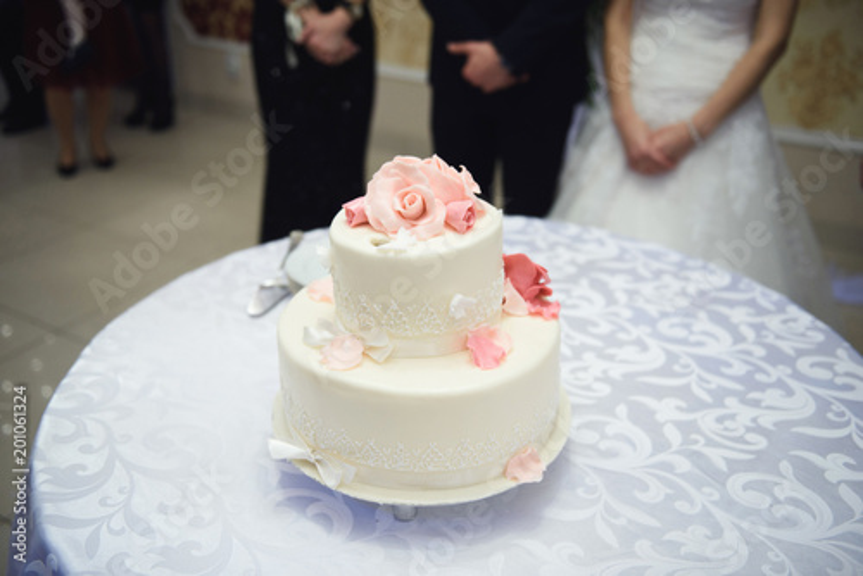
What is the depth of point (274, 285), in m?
1.436
